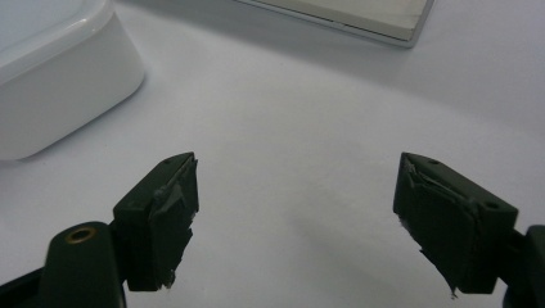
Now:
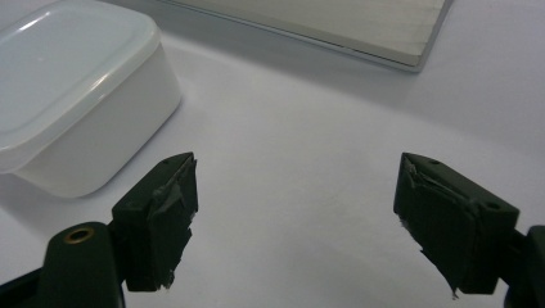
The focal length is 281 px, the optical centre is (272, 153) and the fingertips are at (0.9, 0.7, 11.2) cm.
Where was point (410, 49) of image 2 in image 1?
[403, 22]
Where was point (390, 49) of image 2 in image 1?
[381, 22]
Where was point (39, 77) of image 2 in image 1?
out of view
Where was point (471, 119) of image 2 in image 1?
[466, 97]
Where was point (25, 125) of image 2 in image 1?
out of view
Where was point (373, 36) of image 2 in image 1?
[364, 9]
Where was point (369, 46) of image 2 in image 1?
[360, 20]
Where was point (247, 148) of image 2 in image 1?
[224, 129]
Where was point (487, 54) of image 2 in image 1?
[483, 27]
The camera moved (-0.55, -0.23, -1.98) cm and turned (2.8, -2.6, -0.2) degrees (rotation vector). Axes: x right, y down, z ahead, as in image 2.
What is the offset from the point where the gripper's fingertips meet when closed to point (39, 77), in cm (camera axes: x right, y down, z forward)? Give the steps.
In image 1: out of view, so can't triangulate
Estimated depth: about 15.9 cm
Right of the camera: about -13.4 cm
Down from the camera: about -4.4 cm
Offset = (right, down, depth) - fingertips = (-13.4, -4.4, 15.9) - (0.9, 0.7, 11.2) = (-14.3, -5.1, 4.7) cm
Would the fingertips close on that exact spot? no
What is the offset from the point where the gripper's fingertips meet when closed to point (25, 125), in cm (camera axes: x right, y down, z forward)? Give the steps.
In image 1: out of view, so can't triangulate
Estimated depth: about 13.8 cm
Right of the camera: about -12.3 cm
Down from the camera: about -1.4 cm
Offset = (right, down, depth) - fingertips = (-12.3, -1.4, 13.8) - (0.9, 0.7, 11.2) = (-13.2, -2.1, 2.6) cm
Would the fingertips close on that exact spot? no
